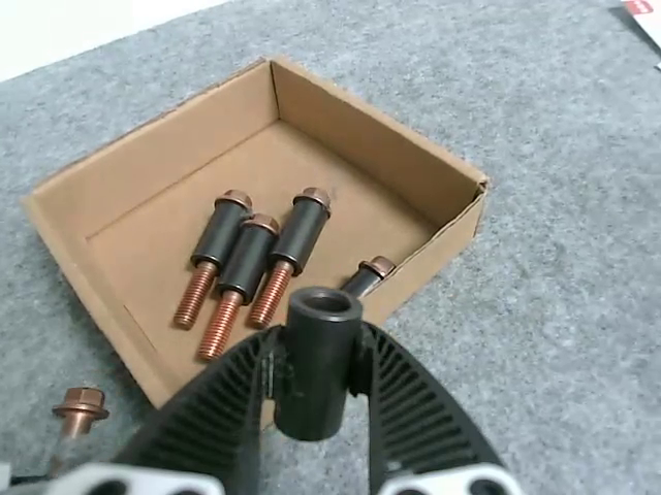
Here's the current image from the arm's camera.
[request] How long is it, the black sleeve? Give it in m.
[reply] Approximately 0.040 meters
[request] Looking at the black sleeve, how wide is it? Give it in m.
[reply] Approximately 0.022 meters
[request] For this image, determine the depth of the black sleeve. Give it in m.
[reply] Approximately 0.115 meters
